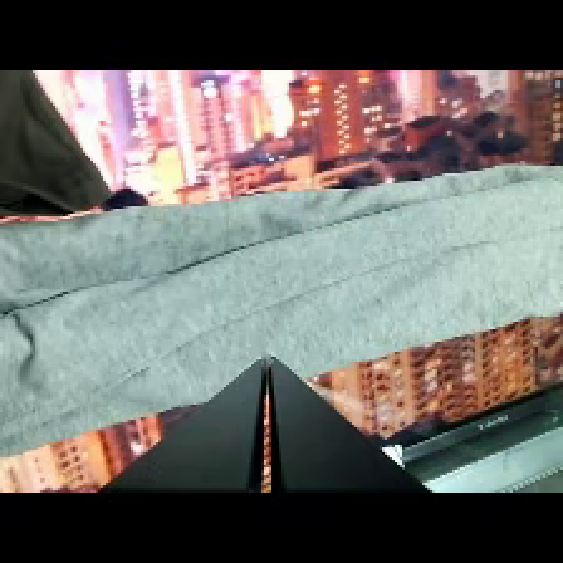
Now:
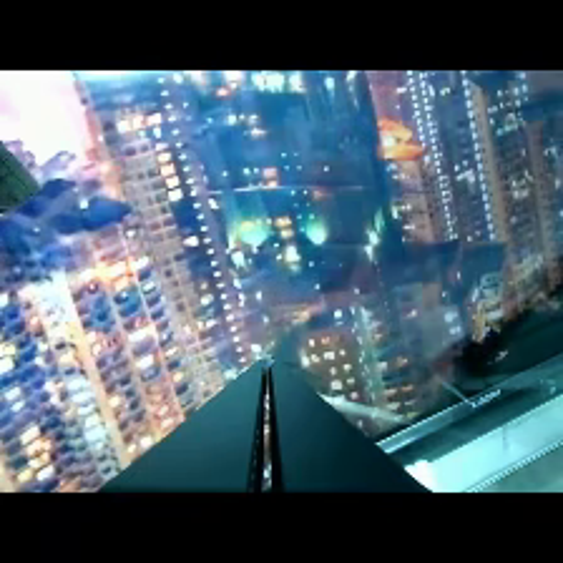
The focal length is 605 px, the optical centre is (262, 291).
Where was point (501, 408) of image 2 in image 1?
[506, 433]
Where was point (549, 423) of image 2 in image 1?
[548, 451]
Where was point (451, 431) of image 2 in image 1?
[457, 450]
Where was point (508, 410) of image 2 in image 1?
[512, 436]
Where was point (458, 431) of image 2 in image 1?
[464, 450]
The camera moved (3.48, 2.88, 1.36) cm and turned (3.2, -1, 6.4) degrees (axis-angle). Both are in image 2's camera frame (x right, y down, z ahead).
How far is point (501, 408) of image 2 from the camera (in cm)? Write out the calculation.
In image 1: (506, 433)
Lens distortion: small
Without the rotation = (506, 433) rotated by (-3.2, 1, -6.4) degrees = (538, 441)
Parallax in x = 538 − 501 = 37 px
Pixels from centre = 538 − 262 = 276 px
Depth = (focal length × move right − pixels from centre × move ahead) / parallax = (605 × 3.48 − 276 × 1.36) / 37 = (2105.4 − 375.36) / 37 = 1730.04 / 37 = 46.8 cm
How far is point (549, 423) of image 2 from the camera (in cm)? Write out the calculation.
In image 1: (548, 451)
Lens distortion: small
Without the rotation = (548, 451) rotated by (-3.2, 1, -6.4) degrees = (584, 455)
Parallax in x = 584 − 549 = 35 px
Pixels from centre = 584 − 262 = 322 px
Depth = (focal length × move right − pixels from centre × move ahead) / parallax = (605 × 3.48 − 322 × 1.36) / 35 = (2105.4 − 437.92) / 35 = 1667.48 / 35 = 47.6 cm
